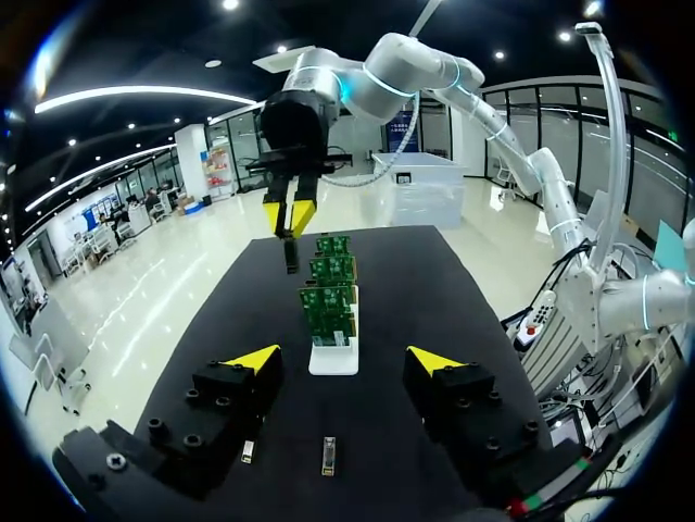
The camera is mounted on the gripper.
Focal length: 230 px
Q: How far into the scene is the holder @ (333, 357), counting from the camera?
A: 35.9 cm
Q: How far into the scene is pixel (378, 351), counting from the camera?
A: 36.9 cm
Q: How far into the scene is pixel (521, 332), counting from the camera?
A: 58.4 cm
Q: How far into the scene is pixel (202, 96), counting from the camera?
A: 307.8 cm
